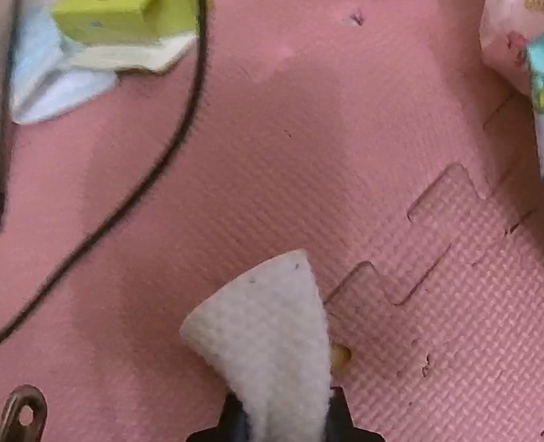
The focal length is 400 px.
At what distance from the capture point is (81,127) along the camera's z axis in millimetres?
170

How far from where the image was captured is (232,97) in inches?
6.45

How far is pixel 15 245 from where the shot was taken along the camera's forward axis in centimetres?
15.6

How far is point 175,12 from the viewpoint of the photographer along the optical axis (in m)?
0.17

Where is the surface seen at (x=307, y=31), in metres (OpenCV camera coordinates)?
(0.015, -0.089, 0.172)

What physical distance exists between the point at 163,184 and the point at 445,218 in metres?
0.11

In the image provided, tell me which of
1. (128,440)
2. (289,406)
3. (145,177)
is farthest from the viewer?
(145,177)

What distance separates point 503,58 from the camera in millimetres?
142

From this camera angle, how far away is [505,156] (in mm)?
144

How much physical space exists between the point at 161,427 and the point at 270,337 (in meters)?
0.06

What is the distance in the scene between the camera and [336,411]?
0.10 m

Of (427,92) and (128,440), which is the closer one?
(128,440)

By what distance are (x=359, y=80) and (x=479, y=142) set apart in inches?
2.19

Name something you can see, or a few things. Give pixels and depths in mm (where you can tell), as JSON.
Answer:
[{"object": "white paper towel", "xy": [272, 329], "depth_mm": 109}, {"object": "small yellow crumb", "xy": [340, 358]}, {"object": "pink mat", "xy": [354, 120], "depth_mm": 155}, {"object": "black cable", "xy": [177, 140]}]

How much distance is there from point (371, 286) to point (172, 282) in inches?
2.78

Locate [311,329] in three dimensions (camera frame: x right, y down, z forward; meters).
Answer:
(0.011, 0.030, 0.108)

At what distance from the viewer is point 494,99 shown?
153mm

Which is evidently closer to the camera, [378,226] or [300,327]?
[300,327]
